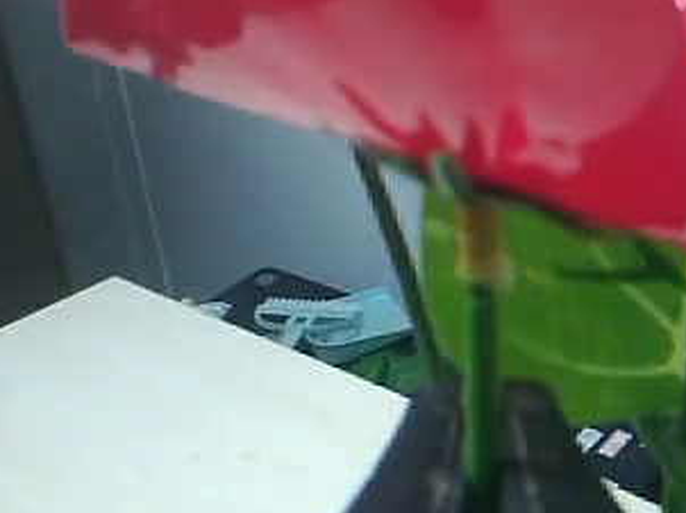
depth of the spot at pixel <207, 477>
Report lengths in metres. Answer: Approximately 0.67 metres
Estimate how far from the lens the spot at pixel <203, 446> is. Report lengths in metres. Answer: Approximately 0.70 metres
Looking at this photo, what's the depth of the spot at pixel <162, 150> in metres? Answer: Approximately 1.43 metres
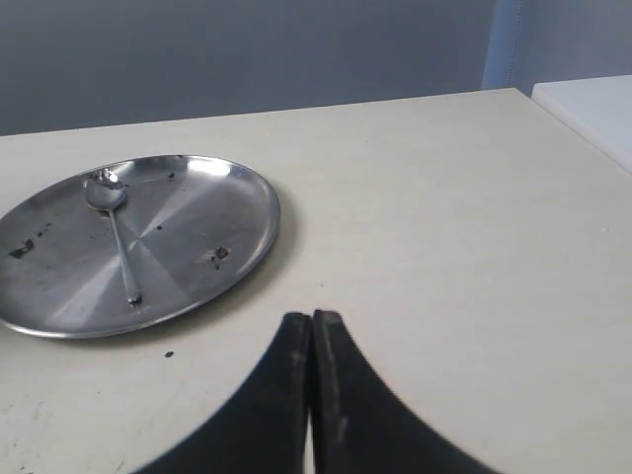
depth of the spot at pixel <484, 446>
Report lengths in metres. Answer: Approximately 0.27 metres
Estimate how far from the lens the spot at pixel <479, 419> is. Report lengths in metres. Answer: Approximately 0.28 metres
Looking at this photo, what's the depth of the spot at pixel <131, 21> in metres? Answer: Approximately 0.77 metres
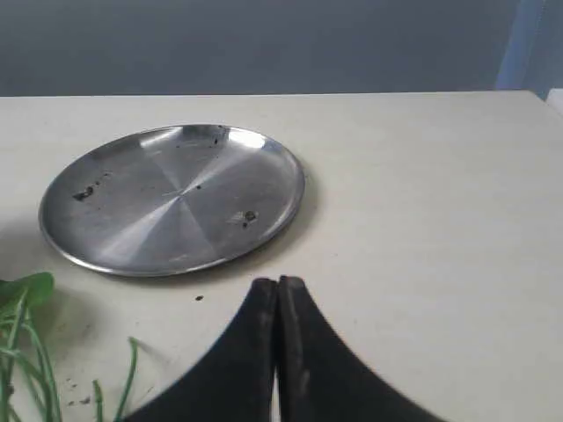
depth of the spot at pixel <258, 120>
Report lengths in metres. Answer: Approximately 0.60 metres
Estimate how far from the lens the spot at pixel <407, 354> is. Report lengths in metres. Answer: Approximately 0.30 metres
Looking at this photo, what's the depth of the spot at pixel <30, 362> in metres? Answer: Approximately 0.30 metres
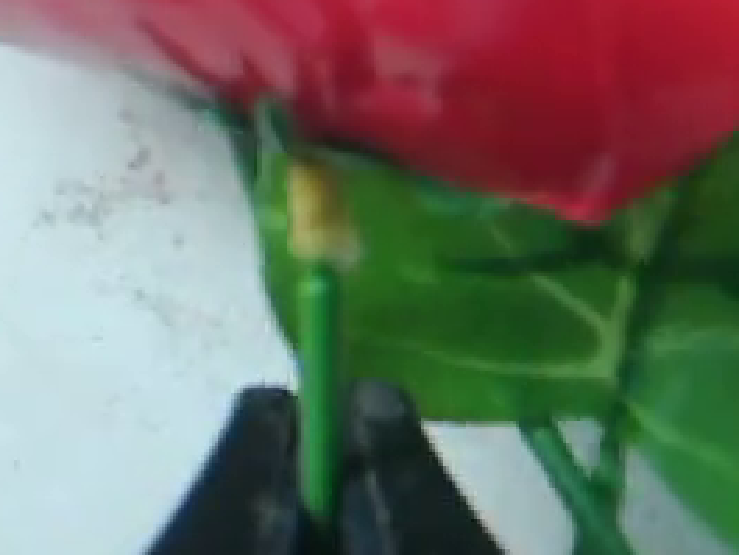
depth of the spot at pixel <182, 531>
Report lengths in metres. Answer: Approximately 0.09 metres
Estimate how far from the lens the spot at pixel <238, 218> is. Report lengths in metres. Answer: Approximately 0.17 metres
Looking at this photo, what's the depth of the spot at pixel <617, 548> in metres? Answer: Approximately 0.17 metres
